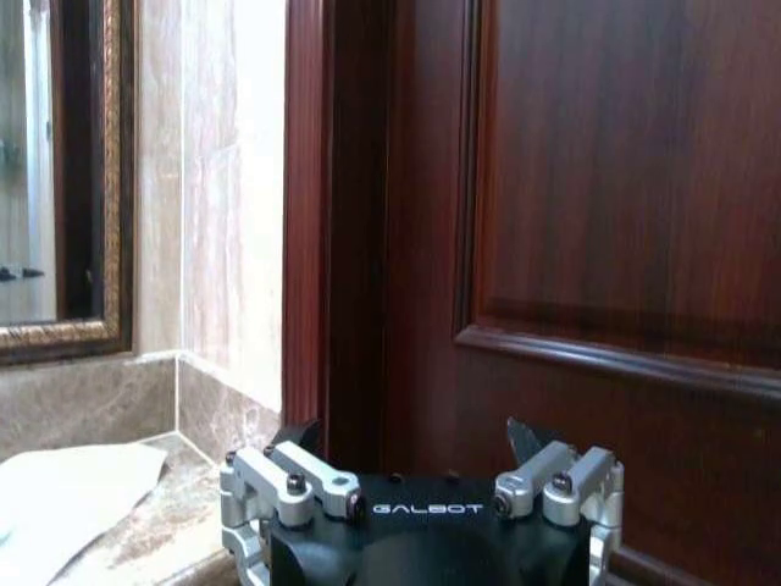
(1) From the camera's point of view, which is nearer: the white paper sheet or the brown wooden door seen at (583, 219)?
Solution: the brown wooden door
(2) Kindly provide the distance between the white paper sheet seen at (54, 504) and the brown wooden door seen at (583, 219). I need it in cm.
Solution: 68.8 centimetres
